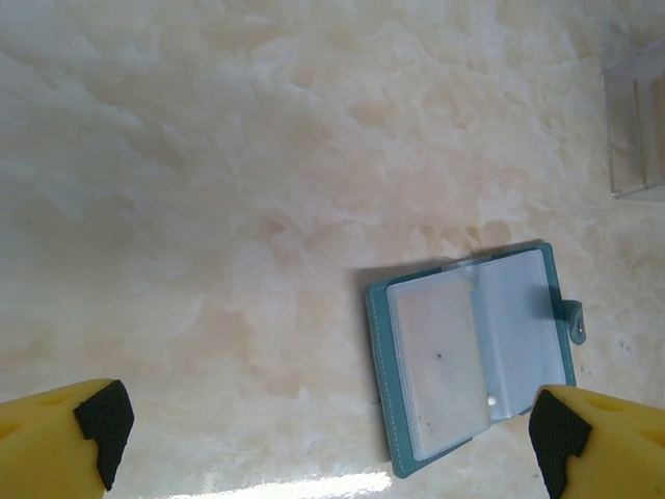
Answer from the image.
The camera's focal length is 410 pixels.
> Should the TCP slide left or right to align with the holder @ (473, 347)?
Right.
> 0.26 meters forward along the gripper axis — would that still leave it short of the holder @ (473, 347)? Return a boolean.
False
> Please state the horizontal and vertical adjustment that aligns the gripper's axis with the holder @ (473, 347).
0.085 meters to the right, 0.084 meters down.
